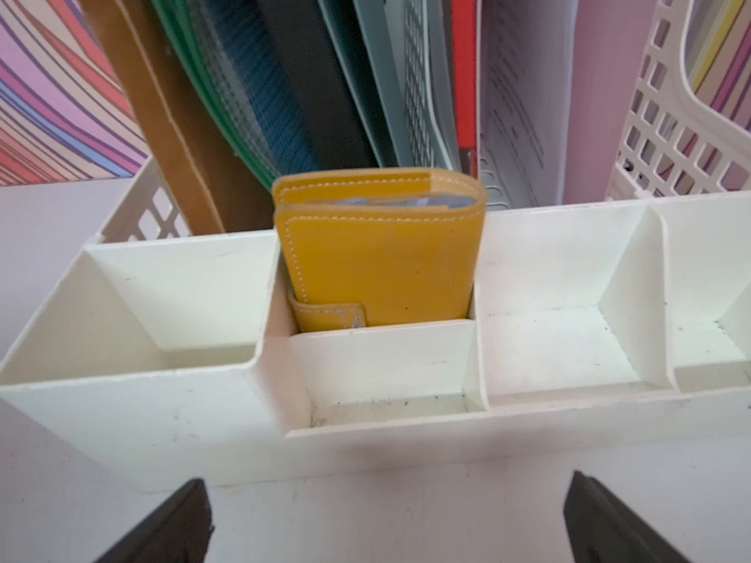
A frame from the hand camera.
Query: Suppose you stand behind the camera facing the same way. Which shoulder, left or right, is the white desk organiser located at (x=665, y=315) closer to?
Options: right | left
Result: right
Query: In a selfie-style mirrored version of this photo, is the white desk organiser located at (x=665, y=315) on the left side?
Options: yes | no
Result: yes
